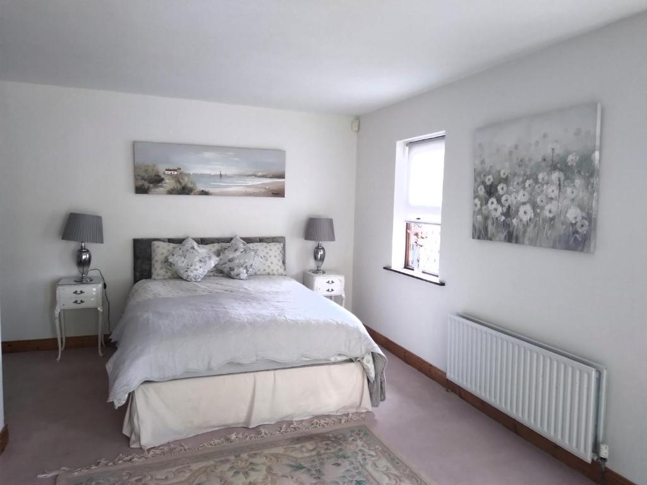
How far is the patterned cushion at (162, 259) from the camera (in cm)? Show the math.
Endpoints: (164, 241), (164, 279)
Real size ≈ 38.0 cm
Size in pixels = 279 - 241 = 38 px
Focal length ≈ 450 px
Distance from the camera = focal length · real size / size in pixels = 450 · 38.0 / 38 = 450.0 cm
